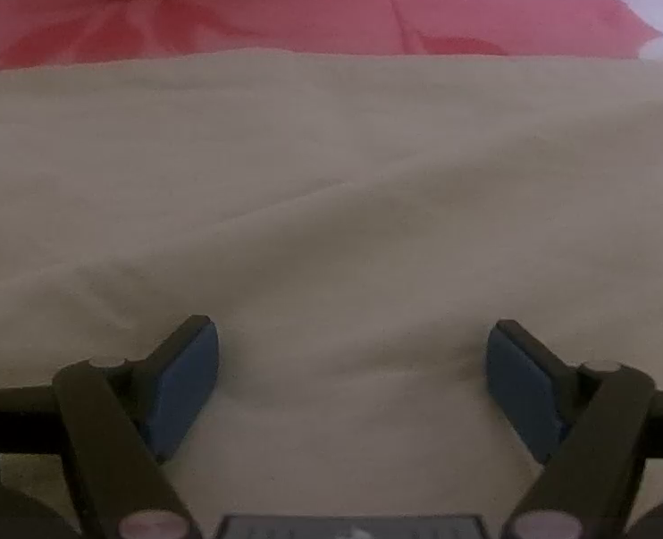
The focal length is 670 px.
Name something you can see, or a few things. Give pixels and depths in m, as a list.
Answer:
- bed (204, 14): 0.328 m
- beige trousers (186, 211): 0.204 m

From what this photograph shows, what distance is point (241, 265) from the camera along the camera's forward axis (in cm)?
18.8

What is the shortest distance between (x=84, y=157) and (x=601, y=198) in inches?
7.23

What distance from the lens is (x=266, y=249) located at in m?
0.194

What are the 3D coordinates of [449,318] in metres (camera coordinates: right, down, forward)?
(0.032, 0.014, 0.182)

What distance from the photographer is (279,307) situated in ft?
0.590

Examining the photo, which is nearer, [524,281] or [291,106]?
[524,281]

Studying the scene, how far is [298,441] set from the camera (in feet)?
0.500

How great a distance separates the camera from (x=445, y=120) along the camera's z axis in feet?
0.836

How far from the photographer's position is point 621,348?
177mm

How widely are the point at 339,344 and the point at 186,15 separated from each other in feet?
0.753

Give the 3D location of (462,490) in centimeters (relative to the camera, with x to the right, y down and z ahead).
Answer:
(2.9, 5.1, 14.5)

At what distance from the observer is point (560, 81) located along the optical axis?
0.938ft

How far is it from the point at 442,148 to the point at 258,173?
68 mm

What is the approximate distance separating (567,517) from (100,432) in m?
0.059

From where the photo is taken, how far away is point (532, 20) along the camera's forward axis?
34.9 cm

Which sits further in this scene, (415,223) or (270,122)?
(270,122)

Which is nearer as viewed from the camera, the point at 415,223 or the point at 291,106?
the point at 415,223
